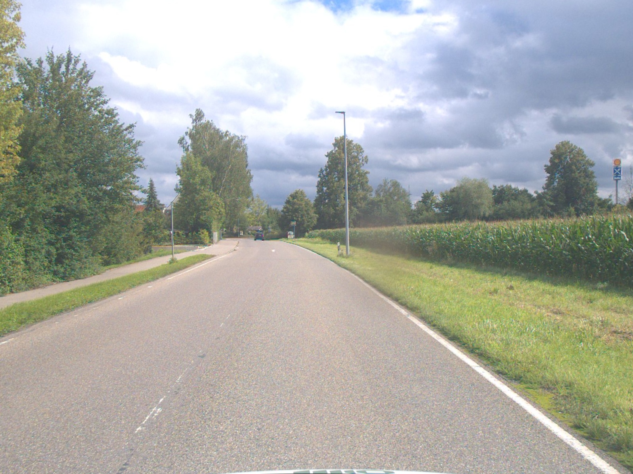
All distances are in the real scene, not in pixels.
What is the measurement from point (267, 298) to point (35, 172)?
1476cm

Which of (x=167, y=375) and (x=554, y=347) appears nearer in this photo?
(x=167, y=375)

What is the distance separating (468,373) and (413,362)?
0.76 m

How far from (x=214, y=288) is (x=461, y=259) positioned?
1865cm

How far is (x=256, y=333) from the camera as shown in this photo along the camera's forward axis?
9.47m

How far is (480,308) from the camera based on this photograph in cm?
1168

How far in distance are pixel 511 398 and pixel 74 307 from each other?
9.89 meters

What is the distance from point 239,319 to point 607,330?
5.78 meters

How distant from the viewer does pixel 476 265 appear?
2791 cm

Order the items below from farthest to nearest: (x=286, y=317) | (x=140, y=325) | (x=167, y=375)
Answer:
(x=286, y=317) → (x=140, y=325) → (x=167, y=375)

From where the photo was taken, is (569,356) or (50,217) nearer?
(569,356)

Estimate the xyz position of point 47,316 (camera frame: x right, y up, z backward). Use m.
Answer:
(-4.97, -1.40, -11.75)

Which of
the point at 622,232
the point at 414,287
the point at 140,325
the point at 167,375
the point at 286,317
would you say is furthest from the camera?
the point at 622,232

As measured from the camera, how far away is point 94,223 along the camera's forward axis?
2809cm

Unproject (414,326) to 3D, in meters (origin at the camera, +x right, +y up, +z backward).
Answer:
(1.55, -1.36, -10.20)

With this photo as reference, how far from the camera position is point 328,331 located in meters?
9.64

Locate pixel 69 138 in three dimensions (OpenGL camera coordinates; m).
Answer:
(-10.57, 4.04, -27.27)

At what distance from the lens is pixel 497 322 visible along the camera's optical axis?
9821 millimetres

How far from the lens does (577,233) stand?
65.9 ft

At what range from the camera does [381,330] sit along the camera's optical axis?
9.77m

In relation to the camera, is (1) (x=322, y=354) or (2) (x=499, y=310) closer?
(1) (x=322, y=354)

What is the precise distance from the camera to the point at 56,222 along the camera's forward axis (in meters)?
27.2

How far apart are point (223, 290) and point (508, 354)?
1026 cm
